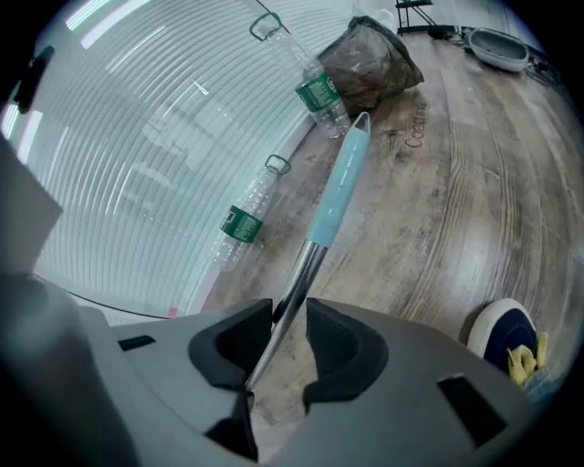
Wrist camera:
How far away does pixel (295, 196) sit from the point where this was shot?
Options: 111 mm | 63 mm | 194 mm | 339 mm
339 mm
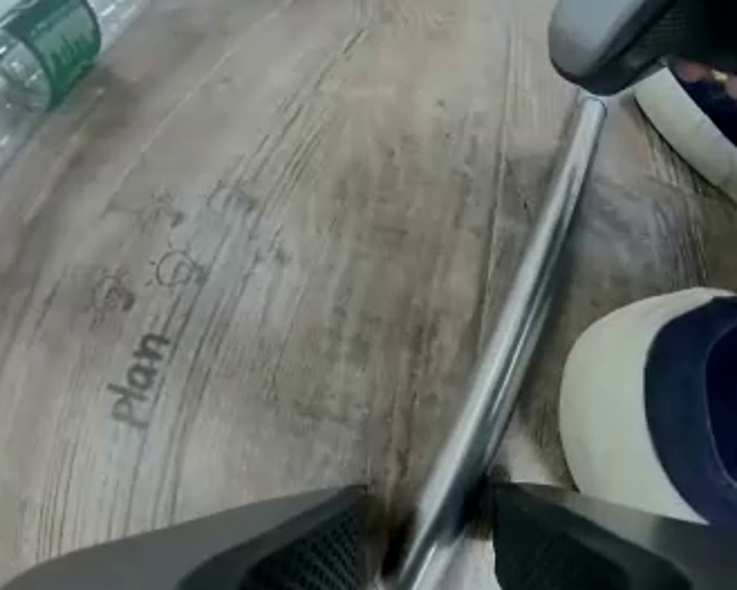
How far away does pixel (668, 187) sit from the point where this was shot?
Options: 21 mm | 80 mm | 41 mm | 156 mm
156 mm
